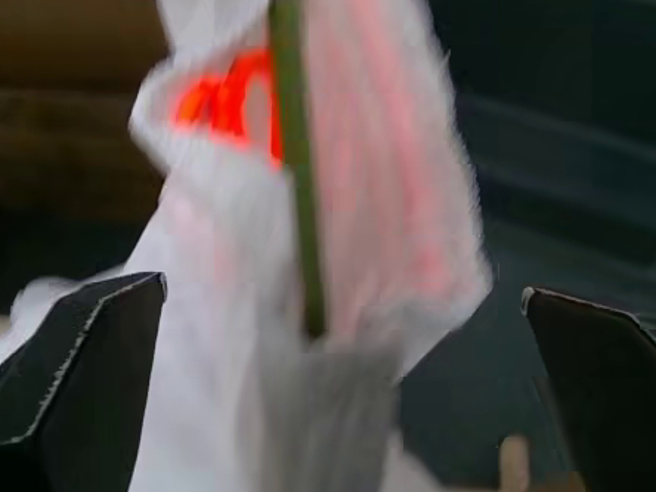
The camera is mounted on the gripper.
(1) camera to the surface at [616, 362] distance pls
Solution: 8.1 cm
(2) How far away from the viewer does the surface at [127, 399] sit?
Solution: 8.0 cm
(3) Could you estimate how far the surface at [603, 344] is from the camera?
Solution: 8.4 cm
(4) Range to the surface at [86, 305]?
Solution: 7.7 cm
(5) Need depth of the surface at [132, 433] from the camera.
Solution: 8.2 cm
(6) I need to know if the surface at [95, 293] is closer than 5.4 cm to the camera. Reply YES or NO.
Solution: NO
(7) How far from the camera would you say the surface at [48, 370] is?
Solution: 6.5 cm
